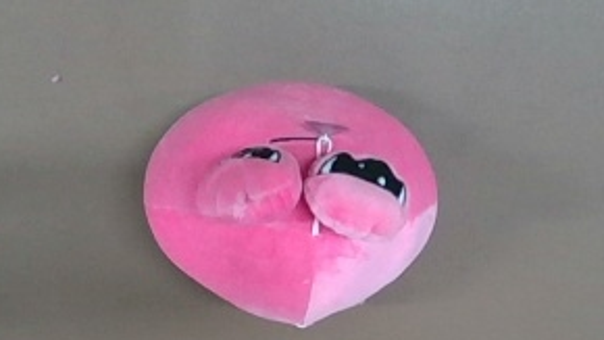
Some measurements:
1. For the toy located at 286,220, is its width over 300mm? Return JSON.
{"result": false}
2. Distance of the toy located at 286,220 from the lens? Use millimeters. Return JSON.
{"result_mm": 433}
